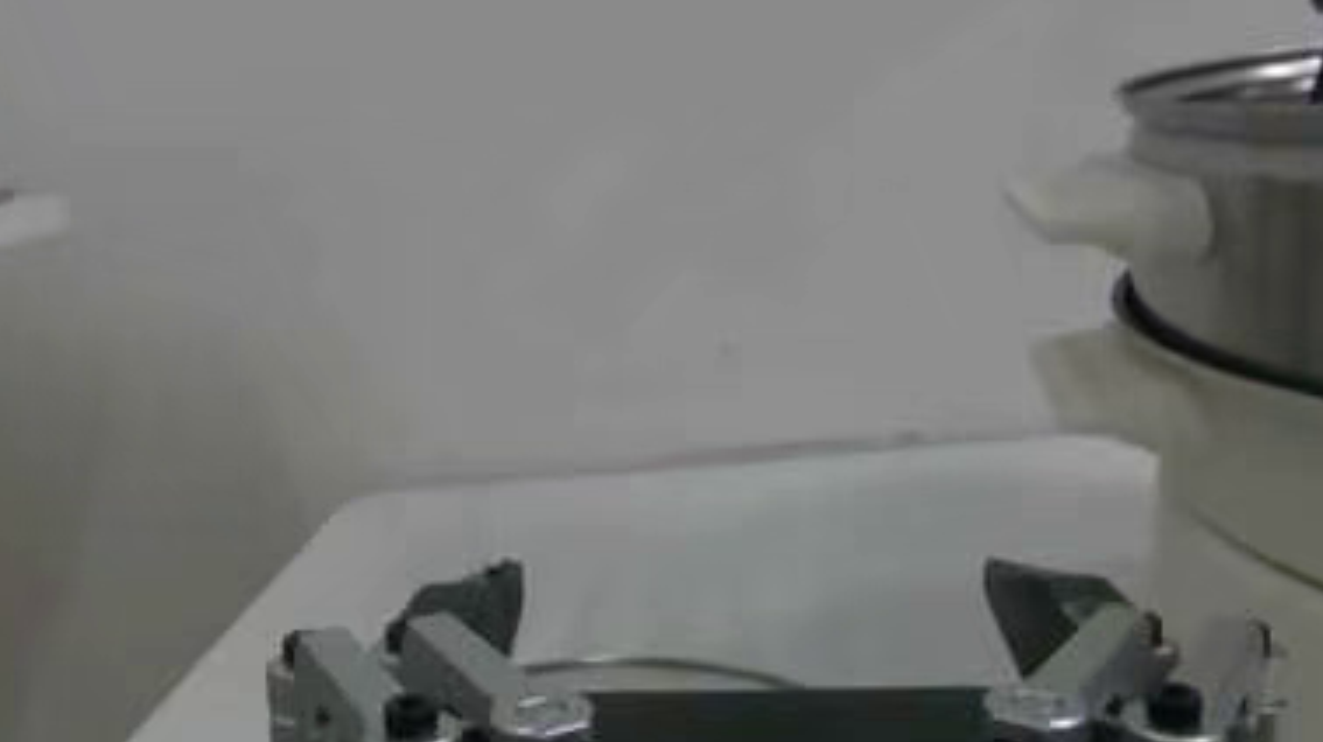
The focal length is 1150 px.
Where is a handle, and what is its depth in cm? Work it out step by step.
Position in the image: (1125, 208)
Edges: (1016, 208), (1209, 208)
Size in pixels = 1209 - 1016 = 193 px
True size ≈ 5.4 cm
Depth = focal length * true size / size in pixels = 1150 * 5.4 / 193 = 32.2 cm
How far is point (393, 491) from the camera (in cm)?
71.3
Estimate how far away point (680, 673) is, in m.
0.476
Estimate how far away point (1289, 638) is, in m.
0.319
